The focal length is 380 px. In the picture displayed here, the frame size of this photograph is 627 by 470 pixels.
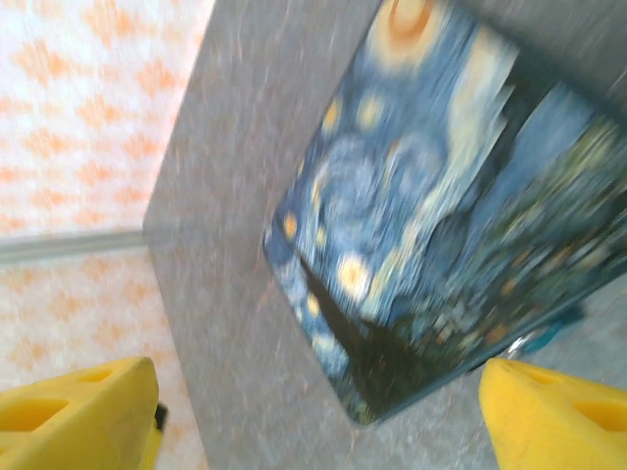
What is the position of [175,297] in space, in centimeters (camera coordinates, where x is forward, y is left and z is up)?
(66.8, 24.8, -11.4)

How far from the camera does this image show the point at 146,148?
2.019 ft

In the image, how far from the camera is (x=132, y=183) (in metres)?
0.68

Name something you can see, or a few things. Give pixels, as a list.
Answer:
- padlock [550, 325]

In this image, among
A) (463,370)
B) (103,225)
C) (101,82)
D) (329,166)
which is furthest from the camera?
(103,225)

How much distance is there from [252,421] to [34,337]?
46.3cm

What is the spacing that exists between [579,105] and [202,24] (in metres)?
0.46

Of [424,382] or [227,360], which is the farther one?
[227,360]

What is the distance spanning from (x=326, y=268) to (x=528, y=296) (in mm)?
101

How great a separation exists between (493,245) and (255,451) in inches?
18.40

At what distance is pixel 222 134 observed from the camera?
1.462ft

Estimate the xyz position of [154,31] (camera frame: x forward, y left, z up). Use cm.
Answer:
(44.6, 19.2, 23.5)

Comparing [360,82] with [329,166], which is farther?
[329,166]

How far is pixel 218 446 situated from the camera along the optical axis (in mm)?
585

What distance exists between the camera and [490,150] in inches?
4.92

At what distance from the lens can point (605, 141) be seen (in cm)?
10.0

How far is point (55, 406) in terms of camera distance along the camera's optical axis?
0.07 m

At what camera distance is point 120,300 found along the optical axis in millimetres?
769
